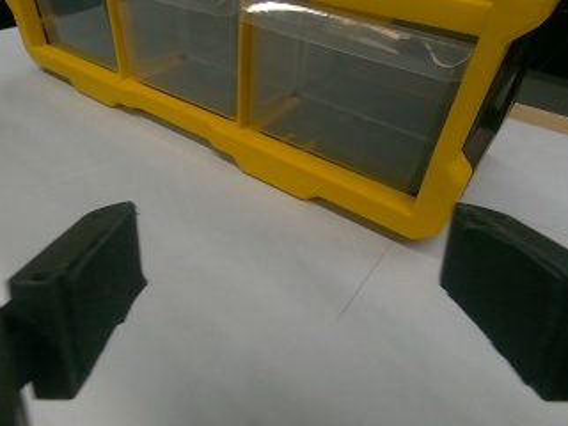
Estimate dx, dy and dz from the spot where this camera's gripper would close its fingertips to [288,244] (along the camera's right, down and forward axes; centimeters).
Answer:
(0.0, 0.8, 9.7)

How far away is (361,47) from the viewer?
0.17m

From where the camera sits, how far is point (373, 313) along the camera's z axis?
0.18 metres

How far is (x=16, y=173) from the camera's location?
23.6 cm

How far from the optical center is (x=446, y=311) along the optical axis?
7.28 inches

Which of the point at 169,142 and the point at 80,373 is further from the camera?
the point at 169,142

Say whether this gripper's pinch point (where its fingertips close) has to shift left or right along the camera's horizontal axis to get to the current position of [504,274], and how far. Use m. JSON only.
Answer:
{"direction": "right", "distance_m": 0.044}

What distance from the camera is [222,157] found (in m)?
0.27

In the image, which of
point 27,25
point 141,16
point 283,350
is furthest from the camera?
point 27,25

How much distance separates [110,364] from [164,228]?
81mm

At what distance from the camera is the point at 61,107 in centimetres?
30.5

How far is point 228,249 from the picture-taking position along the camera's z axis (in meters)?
0.20

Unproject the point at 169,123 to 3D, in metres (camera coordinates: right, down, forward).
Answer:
(-0.090, -0.070, 0.297)

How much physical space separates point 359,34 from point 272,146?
0.09m

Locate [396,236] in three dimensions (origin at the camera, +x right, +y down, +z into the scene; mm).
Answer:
(63, 14, 222)

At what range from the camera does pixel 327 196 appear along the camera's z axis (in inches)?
8.78

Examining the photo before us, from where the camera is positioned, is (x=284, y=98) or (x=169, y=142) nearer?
(x=284, y=98)

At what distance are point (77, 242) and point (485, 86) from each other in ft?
0.50

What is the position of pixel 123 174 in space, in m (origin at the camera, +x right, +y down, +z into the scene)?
(-0.104, -0.025, 0.244)

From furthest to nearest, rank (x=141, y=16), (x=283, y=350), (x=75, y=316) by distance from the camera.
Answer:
(x=141, y=16)
(x=283, y=350)
(x=75, y=316)

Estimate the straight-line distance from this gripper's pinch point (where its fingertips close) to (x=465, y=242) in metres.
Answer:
0.04

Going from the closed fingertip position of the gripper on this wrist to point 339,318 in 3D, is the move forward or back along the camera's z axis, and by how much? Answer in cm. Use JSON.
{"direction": "forward", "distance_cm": 6.3}

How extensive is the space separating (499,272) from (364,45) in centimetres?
12.1

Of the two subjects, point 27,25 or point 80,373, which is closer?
point 80,373

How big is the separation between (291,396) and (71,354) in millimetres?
101

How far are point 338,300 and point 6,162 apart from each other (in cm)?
23.1

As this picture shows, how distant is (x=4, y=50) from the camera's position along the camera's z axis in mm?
385
